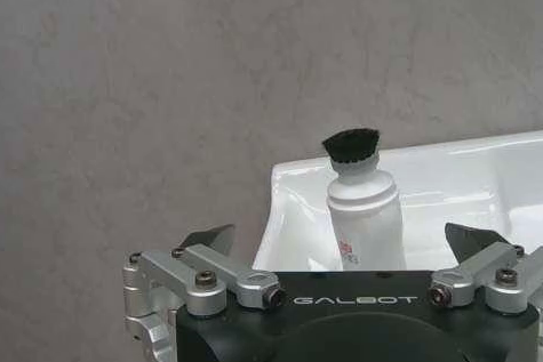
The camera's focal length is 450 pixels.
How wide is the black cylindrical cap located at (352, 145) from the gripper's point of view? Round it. 3 cm
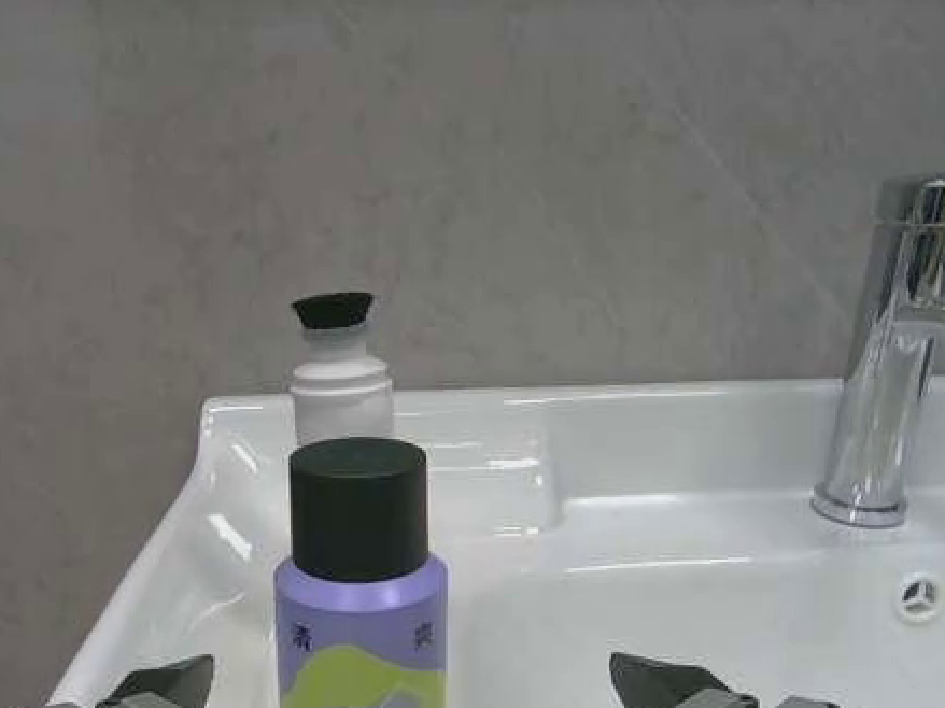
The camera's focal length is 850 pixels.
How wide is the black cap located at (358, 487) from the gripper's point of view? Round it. 3 cm
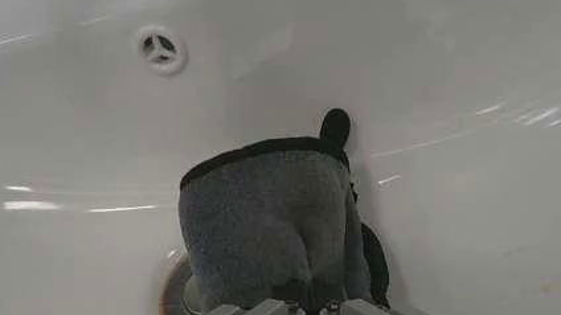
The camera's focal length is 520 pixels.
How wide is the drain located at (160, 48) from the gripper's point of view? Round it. 3 cm
